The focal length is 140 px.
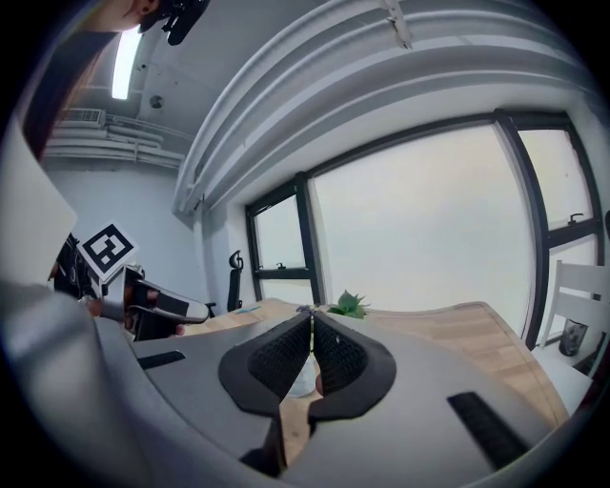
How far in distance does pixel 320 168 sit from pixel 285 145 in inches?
13.52

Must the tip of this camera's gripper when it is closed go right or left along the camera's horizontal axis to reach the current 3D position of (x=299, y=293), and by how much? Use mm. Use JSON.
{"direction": "left", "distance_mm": 102}

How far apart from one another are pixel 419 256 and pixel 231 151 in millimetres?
1621

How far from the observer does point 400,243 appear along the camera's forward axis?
2.885ft

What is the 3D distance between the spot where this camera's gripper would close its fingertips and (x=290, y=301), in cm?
143.3

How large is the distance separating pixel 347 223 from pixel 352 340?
1078mm

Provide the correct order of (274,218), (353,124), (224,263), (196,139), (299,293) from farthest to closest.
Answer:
(224,263), (274,218), (299,293), (196,139), (353,124)

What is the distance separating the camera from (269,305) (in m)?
0.962

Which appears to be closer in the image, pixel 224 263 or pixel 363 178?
pixel 363 178

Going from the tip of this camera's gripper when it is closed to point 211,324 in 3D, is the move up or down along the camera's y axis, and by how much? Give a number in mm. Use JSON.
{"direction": "down", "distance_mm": 419}

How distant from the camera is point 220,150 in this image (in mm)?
947

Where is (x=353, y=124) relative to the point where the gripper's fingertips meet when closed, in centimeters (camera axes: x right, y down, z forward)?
(25.7, -76.2, 59.3)

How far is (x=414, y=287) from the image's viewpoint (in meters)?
0.830

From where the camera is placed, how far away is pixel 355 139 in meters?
0.849

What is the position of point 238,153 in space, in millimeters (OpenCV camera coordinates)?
(-645, -794, 1085)

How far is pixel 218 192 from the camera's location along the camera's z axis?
1.624m

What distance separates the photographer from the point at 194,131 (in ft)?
4.099

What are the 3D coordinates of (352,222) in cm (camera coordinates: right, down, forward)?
(31.3, -15.6, 107.2)

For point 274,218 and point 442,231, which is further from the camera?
point 274,218

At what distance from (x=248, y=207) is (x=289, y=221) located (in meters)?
0.733

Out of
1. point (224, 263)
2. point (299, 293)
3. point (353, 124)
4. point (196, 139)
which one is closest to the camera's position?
point (353, 124)

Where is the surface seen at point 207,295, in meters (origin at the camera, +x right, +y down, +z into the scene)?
(-1.464, 0.749, 1.705)

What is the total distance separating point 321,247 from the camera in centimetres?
122.0

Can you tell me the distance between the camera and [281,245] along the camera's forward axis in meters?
1.477

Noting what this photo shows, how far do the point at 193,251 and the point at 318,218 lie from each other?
204.3 centimetres

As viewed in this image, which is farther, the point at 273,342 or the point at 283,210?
the point at 283,210

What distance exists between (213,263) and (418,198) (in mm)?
2487
